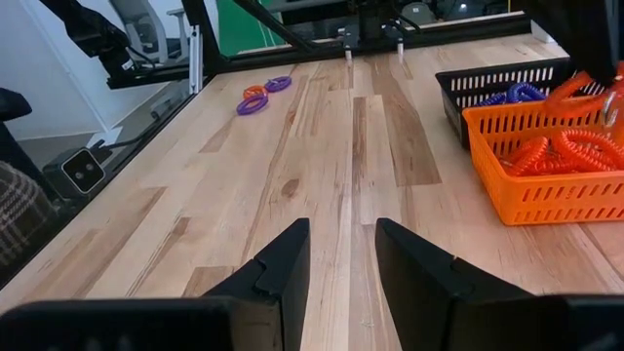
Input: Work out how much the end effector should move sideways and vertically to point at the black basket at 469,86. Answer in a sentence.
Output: Lining the jaws up with the black basket at 469,86 requires a translation of 17 cm right and 2 cm up.
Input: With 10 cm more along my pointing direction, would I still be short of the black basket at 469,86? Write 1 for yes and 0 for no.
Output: 1
